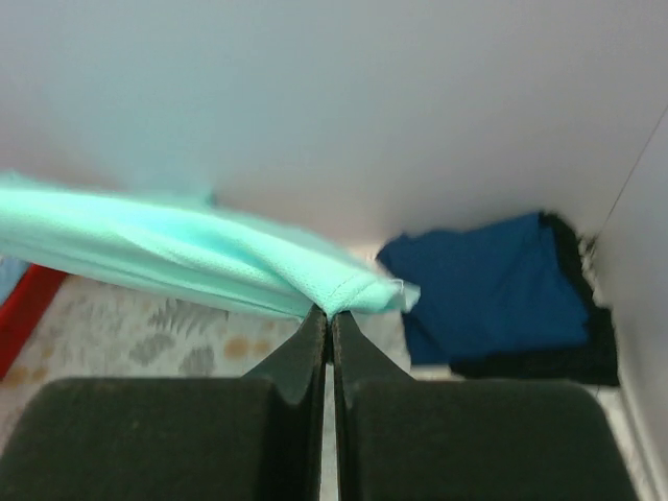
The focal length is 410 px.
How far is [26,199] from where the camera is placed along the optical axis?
0.163m

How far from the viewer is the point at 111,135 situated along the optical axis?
0.590m

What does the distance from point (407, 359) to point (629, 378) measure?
0.275m

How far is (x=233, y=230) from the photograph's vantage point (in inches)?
6.24

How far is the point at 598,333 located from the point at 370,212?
35.3cm

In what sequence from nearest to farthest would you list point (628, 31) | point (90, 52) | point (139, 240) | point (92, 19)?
1. point (139, 240)
2. point (628, 31)
3. point (92, 19)
4. point (90, 52)

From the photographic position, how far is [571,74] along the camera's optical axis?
453 millimetres

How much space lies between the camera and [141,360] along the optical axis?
62.1 centimetres

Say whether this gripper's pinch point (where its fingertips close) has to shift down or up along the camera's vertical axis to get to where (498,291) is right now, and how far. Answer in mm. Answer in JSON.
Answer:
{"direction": "down", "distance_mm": 30}

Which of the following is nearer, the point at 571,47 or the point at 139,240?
the point at 139,240

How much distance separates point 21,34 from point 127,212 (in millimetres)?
502

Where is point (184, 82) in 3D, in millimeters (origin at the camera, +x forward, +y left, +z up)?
(513, 189, 217)

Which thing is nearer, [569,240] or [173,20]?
[173,20]

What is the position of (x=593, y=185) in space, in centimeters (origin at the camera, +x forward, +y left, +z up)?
(56.8, -36.2, 9.8)

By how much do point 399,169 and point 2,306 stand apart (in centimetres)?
63.9

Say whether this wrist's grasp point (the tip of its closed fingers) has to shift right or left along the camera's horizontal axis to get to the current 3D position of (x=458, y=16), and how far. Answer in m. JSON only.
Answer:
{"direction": "right", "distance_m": 0.130}

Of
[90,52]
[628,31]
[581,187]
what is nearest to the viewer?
[628,31]

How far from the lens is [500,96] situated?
482mm

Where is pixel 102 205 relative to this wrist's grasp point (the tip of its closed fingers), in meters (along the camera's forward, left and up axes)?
(0.013, 0.091, 0.039)

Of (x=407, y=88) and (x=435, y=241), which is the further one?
(x=435, y=241)

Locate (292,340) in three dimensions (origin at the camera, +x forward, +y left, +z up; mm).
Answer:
(103, 10, -21)

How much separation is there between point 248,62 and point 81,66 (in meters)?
0.218

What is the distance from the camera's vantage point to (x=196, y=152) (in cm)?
60.0

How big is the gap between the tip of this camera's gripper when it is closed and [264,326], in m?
0.499

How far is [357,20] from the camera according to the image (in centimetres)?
43.3

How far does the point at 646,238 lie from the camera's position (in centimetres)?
50.5

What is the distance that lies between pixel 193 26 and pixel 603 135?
1.669 feet
